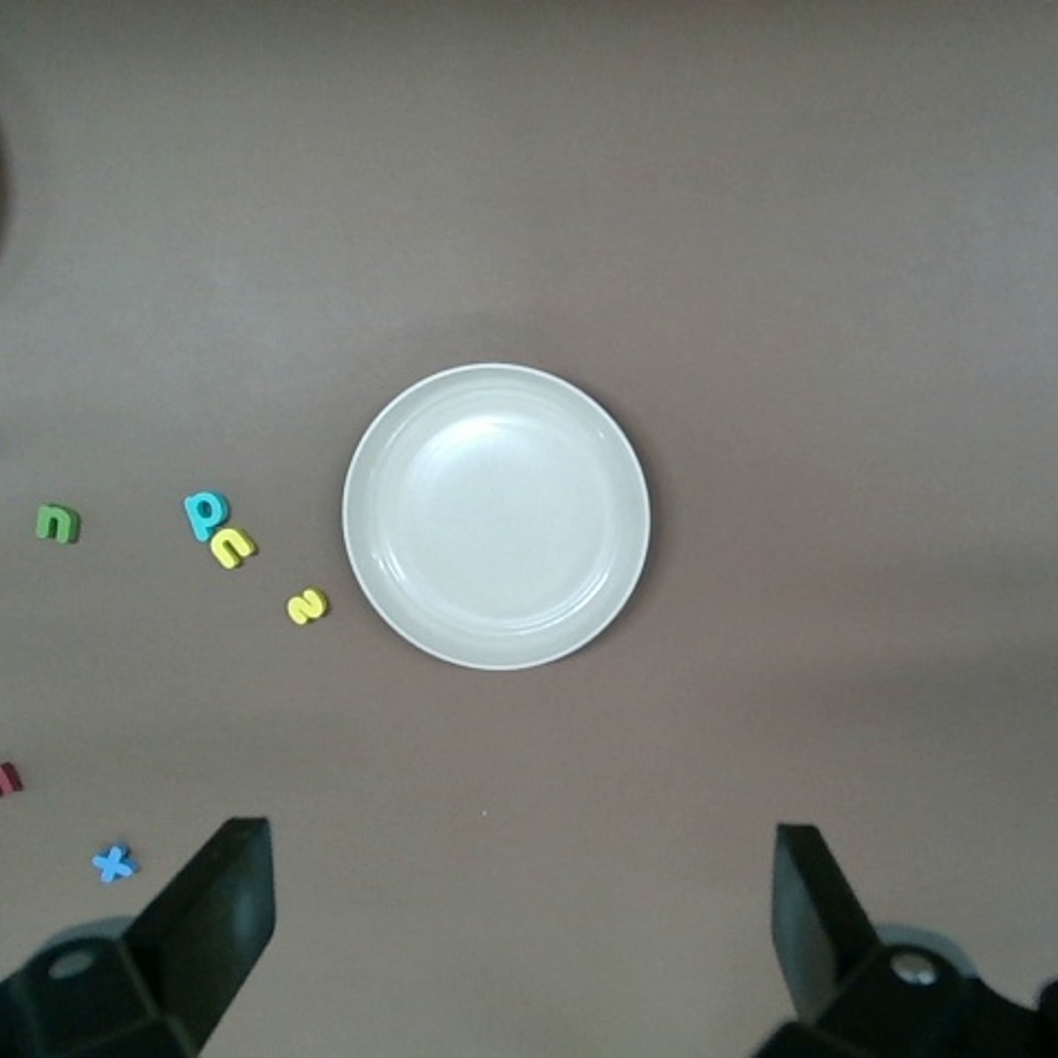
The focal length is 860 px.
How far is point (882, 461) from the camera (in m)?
0.553
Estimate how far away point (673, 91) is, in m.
0.527
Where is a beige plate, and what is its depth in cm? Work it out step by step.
Location: (497, 519)
Edges: (342, 516), (651, 516)
Size in pixels = 651 - 342 = 309 px
True size ~ 19.9 cm
Depth = focal length * true size / size in pixels = 860 * 19.9 / 309 = 55.4 cm
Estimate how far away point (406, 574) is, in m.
0.575
